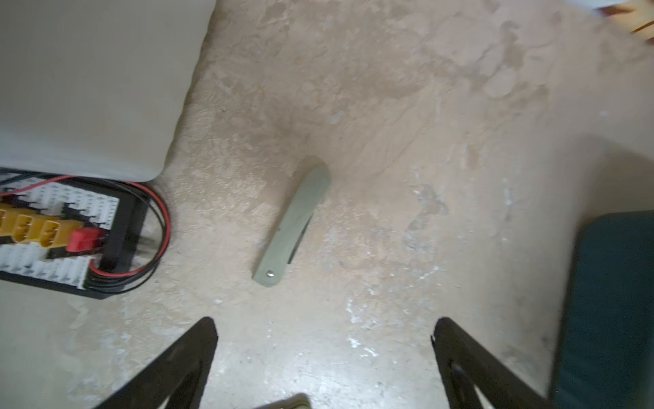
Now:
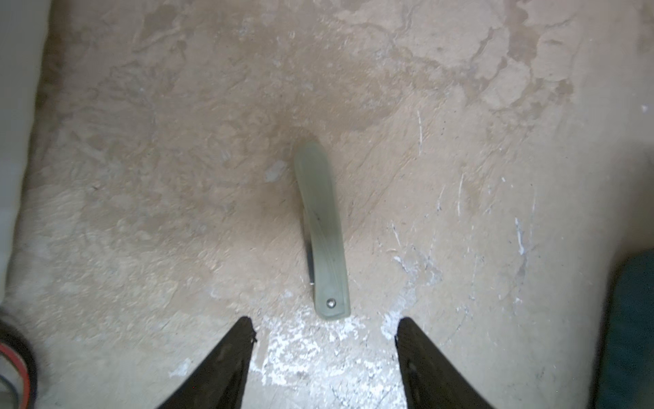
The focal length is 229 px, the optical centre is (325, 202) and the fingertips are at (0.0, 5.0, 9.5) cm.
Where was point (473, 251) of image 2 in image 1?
[472, 196]
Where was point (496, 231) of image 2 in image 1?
[489, 184]
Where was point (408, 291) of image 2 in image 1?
[423, 217]
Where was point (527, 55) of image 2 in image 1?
[516, 64]
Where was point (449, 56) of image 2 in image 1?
[460, 58]
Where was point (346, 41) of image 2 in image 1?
[391, 39]
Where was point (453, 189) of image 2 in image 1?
[459, 149]
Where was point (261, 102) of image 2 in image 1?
[332, 70]
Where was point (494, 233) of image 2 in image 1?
[488, 185]
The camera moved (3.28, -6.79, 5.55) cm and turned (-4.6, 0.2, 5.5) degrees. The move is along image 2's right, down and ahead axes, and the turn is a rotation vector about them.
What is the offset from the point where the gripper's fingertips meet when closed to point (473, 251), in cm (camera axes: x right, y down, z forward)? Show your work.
Same point in image 1: (472, 196)
Lens distortion: small
Corrected for the turn = (472, 196) rotated by (4.6, -0.2, -5.5) degrees = (470, 163)
Disparity in y = 163 - 251 = -88 px
Pixels from centre = 163 - 202 = -39 px
Depth = (focal length × move down - pixels from centre × move ahead) / disparity = (229 × (-6.79) - (-39) × 5.55) / (-88) = (-1554.91 - (-216.45)) / (-88) = -1338.46 / (-88) = 15.2 cm
Right of the camera ≈ 9.9 cm
Down from the camera ≈ 3.0 cm
From the fingertips = (right, down, depth) - fingertips = (9.9, 3.0, 15.2) - (0.0, 5.0, 9.5) = (9.9, -2.0, 5.7) cm
Would the fingertips close on that exact spot? no
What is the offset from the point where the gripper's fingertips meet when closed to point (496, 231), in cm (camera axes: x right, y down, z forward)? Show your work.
Same point in image 1: (489, 184)
Lens distortion: small
Corrected for the turn = (489, 184) rotated by (4.6, -0.2, -5.5) degrees = (486, 150)
Disparity in y = 150 - 231 = -81 px
Pixels from centre = 150 - 202 = -52 px
Depth = (focal length × move down - pixels from centre × move ahead) / disparity = (229 × (-6.79) - (-52) × 5.55) / (-81) = (-1554.91 - (-288.6)) / (-81) = -1266.31 / (-81) = 15.6 cm
Right of the camera = (x - centre x) × depth / focal length = (496 - 325) × 15.6 / 229 = 11.6 cm
Down from the camera = (y - centre y) × depth / focal length = (231 - 202) × 15.6 / 229 = 2.0 cm
From the fingertips = (right, down, depth) - fingertips = (11.6, 2.0, 15.6) - (0.0, 5.0, 9.5) = (11.6, -3.0, 6.1) cm
Would the fingertips close on that exact spot? no
